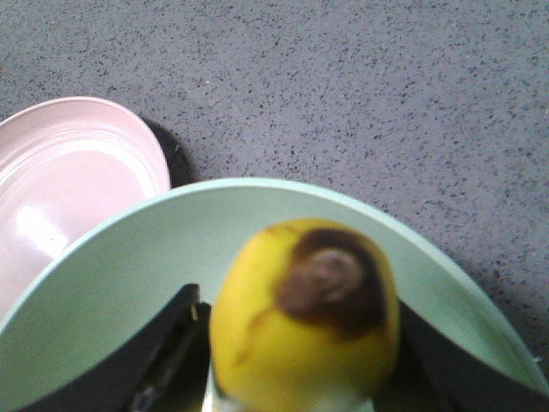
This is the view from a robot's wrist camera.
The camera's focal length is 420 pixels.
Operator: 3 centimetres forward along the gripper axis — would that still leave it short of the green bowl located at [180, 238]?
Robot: Yes
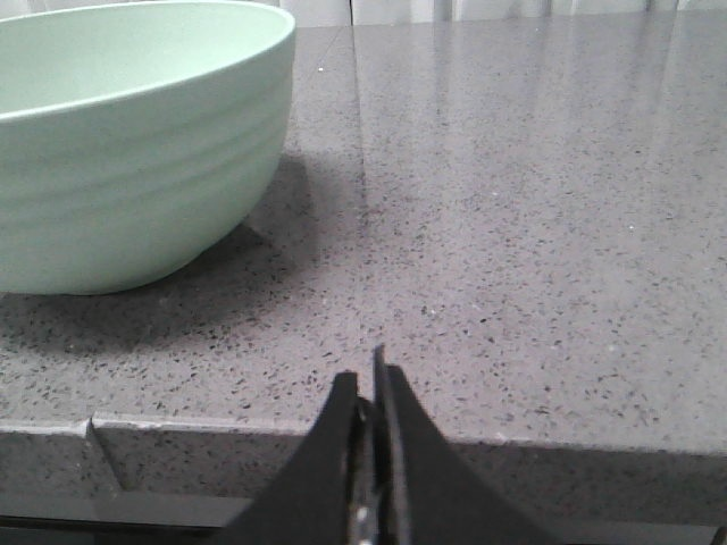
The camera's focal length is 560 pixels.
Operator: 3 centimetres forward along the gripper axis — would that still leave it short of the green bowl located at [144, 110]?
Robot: Yes
